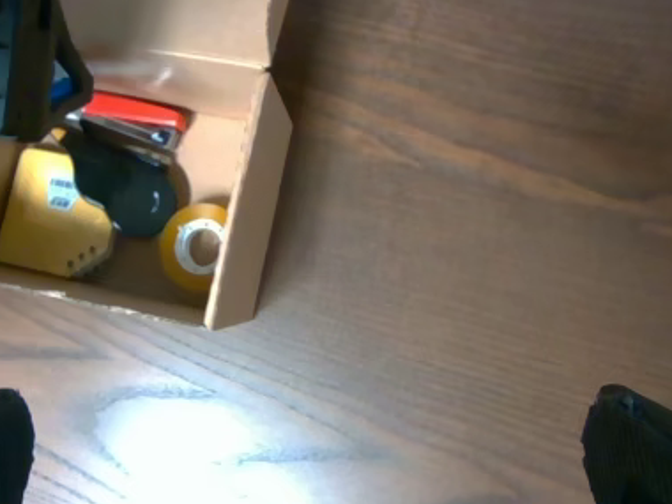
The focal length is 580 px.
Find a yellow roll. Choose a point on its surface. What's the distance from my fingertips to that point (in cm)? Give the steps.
Where the fingertips would meet: pixel (299, 434), depth ~ 9.5 cm
Yellow roll: pixel (202, 218), depth ~ 36.7 cm
Forward = object depth - fingertip depth = 36.7 - 9.5 = 27.2 cm
Right of the fingertips ~ -6.2 cm
Down from the fingertips ~ -3.8 cm
Distance = sqrt(forward**2 + right**2 + down**2) = sqrt(27.2**2 + (-6.2)**2 + (-3.8)**2) = 28.2 cm
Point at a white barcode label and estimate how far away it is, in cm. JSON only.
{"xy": [61, 190], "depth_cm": 38.3}
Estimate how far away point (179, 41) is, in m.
0.299
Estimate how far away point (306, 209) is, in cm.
38.0
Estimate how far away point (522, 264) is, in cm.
35.9
